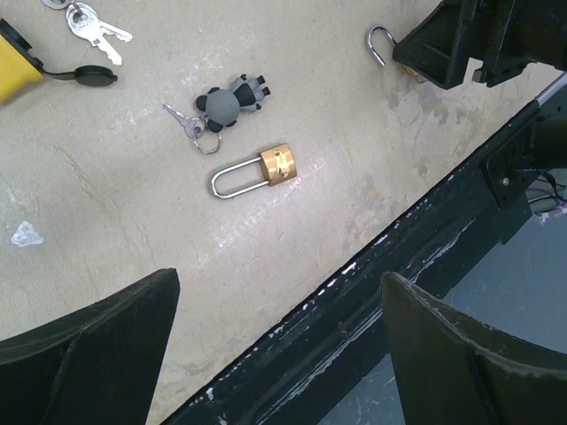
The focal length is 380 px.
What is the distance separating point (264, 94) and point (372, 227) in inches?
6.65

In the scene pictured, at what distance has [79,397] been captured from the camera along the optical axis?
82 millimetres

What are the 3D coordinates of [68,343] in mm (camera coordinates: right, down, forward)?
(-44, 27, 79)

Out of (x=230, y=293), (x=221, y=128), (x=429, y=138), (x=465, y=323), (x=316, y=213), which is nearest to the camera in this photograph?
(x=465, y=323)

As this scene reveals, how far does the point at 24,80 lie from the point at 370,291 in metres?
0.327

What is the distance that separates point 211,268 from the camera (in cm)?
31.4

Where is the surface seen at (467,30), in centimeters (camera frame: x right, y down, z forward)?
(13.5, -13.4, 27.3)

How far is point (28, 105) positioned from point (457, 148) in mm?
397

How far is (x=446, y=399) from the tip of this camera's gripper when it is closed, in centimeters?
7.8

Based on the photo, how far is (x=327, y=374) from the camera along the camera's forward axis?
366 millimetres

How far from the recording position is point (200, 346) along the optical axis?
31.8 centimetres

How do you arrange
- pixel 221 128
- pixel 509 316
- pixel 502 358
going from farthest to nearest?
pixel 509 316 → pixel 221 128 → pixel 502 358

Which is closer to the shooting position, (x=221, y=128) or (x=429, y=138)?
(x=221, y=128)

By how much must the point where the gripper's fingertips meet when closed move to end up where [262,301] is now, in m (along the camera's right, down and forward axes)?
(-0.016, 0.053, 0.190)

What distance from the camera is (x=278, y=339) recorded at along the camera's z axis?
34.4 cm

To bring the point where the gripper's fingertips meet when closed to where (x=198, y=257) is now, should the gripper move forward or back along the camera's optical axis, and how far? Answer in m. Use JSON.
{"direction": "forward", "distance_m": 0.161}

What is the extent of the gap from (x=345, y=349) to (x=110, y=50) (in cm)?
32.3

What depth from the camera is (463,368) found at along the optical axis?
7.4 centimetres

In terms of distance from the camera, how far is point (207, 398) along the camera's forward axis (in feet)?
1.057

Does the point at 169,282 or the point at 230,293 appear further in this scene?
the point at 230,293

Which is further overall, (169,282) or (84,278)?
(84,278)

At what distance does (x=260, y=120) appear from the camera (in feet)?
1.044

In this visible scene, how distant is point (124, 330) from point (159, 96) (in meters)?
0.221

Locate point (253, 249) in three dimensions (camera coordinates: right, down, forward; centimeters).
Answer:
(-2.5, 3.2, 32.8)

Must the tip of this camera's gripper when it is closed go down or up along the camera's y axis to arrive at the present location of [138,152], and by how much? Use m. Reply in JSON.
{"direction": "up", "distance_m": 0.069}

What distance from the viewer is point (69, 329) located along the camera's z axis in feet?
0.287

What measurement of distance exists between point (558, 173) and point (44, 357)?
569mm
